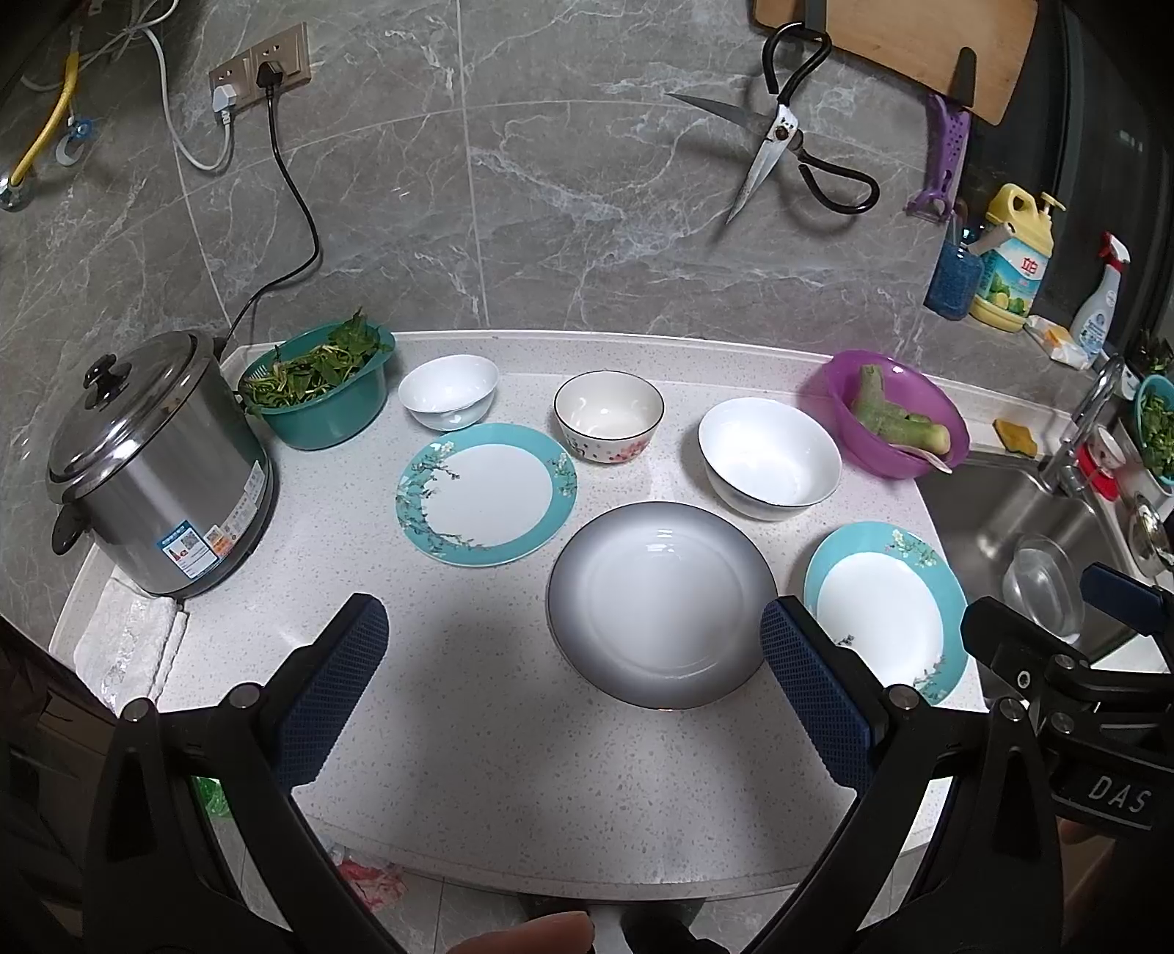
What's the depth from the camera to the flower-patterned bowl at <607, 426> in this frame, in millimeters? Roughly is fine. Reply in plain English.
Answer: The flower-patterned bowl at <607, 426> sits about 494 mm away.
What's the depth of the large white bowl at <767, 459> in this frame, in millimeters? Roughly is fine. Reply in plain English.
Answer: The large white bowl at <767, 459> sits about 466 mm away.
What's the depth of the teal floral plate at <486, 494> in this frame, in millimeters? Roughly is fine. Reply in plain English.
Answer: The teal floral plate at <486, 494> sits about 435 mm away.
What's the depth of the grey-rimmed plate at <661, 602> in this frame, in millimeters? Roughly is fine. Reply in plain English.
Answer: The grey-rimmed plate at <661, 602> sits about 353 mm away.
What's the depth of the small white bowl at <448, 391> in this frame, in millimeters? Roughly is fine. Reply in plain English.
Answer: The small white bowl at <448, 391> sits about 505 mm away.
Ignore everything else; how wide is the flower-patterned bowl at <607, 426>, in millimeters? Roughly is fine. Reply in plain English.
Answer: Something like 112 mm.
